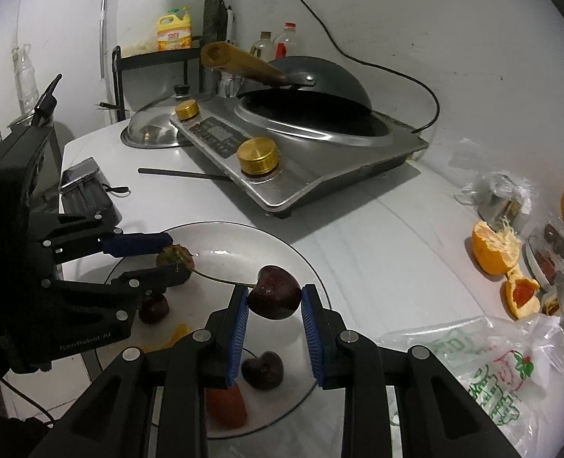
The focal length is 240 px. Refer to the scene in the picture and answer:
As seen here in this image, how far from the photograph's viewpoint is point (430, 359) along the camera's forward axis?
6.0 cm

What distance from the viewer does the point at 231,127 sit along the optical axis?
304mm

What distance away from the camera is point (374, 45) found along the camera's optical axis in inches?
17.30

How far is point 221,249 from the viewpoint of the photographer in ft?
0.729

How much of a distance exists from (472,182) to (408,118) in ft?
0.711

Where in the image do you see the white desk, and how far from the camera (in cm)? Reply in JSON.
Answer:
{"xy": [374, 246], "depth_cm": 27.3}

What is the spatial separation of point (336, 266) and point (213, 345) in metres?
0.188

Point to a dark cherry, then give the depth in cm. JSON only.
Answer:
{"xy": [275, 293], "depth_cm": 11.2}

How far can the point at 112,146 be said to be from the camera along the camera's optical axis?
41.6cm

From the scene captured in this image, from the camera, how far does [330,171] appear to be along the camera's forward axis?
23.0 centimetres

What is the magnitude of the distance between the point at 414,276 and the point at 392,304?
56mm

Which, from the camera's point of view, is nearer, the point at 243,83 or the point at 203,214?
the point at 203,214

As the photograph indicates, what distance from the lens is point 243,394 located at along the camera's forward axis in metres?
0.132

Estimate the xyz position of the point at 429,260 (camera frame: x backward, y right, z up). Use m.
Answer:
(-0.264, 0.190, -0.041)

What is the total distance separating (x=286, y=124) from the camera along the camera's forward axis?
0.289m

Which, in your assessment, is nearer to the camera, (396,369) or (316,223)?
(396,369)

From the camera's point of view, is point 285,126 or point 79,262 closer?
point 79,262

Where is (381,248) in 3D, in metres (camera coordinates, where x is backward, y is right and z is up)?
(-0.272, 0.120, -0.024)

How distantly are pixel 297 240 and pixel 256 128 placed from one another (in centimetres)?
15.8
